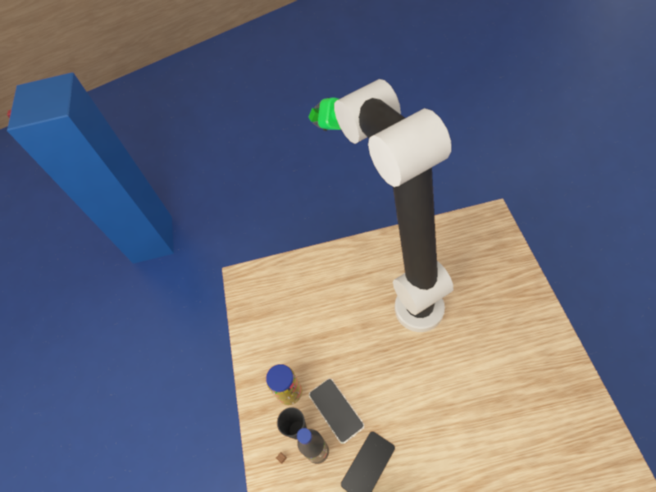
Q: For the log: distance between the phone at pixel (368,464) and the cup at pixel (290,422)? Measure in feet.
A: approximately 0.7 ft
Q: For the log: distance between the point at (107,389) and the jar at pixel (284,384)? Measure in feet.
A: approximately 4.2 ft
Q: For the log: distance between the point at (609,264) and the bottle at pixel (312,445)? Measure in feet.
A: approximately 5.6 ft
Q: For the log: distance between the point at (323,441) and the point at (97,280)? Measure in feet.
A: approximately 5.6 ft
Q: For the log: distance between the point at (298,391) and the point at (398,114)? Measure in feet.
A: approximately 2.4 ft
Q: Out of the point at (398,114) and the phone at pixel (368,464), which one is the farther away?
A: the phone at pixel (368,464)
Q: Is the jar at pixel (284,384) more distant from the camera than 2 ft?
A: yes
